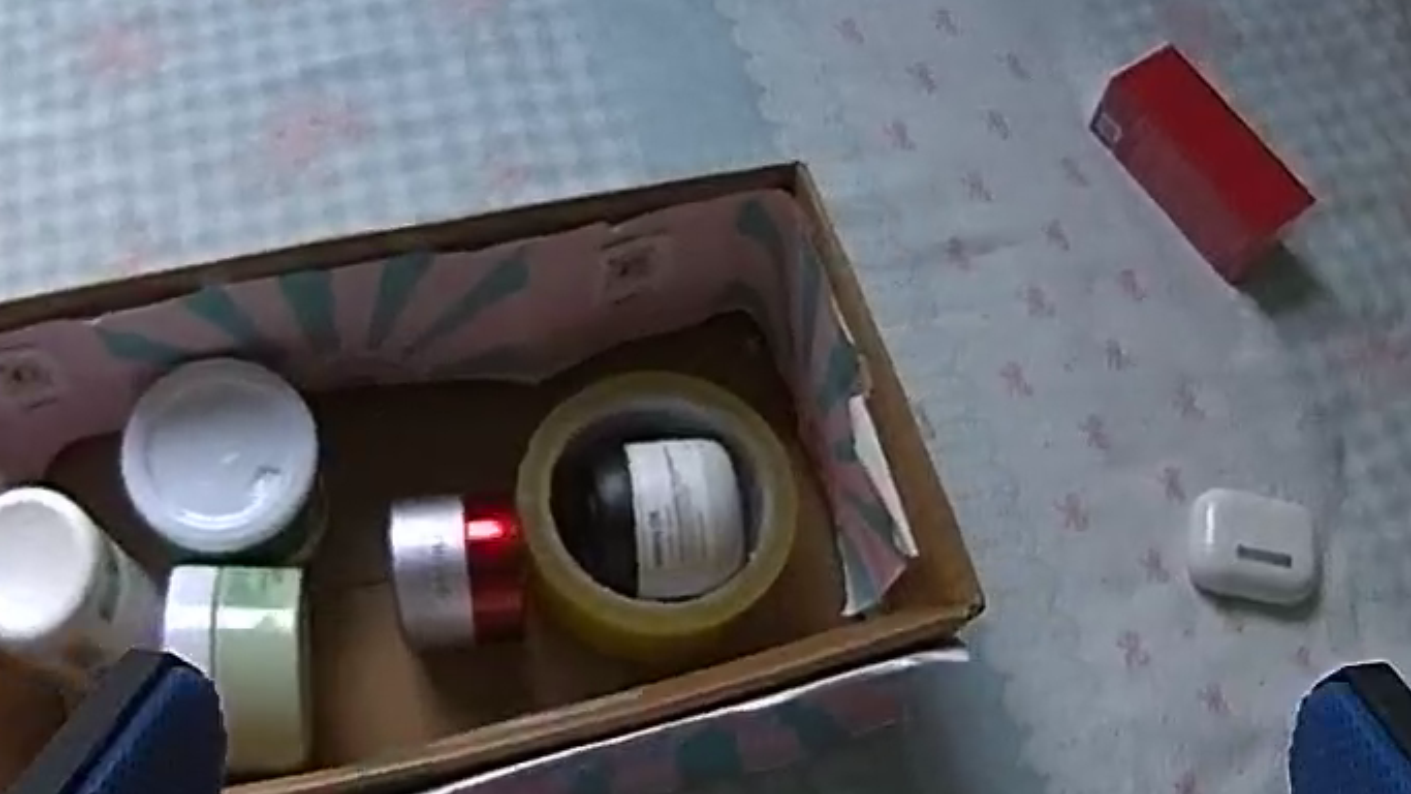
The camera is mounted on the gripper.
### Teleop here, how wide is the yellow tape roll near <641, 631> so I can set the jaws?
Options: 164 mm | 95 mm | 31 mm | 54 mm
95 mm

### Distance of the red box near <1170, 127> from the lens?
Options: 983 mm | 537 mm | 1797 mm
537 mm

### Who's closer to the camera, the white-lidded jar near <44, 586> or the yellow tape roll near <641, 631>?
Options: the yellow tape roll | the white-lidded jar
the white-lidded jar

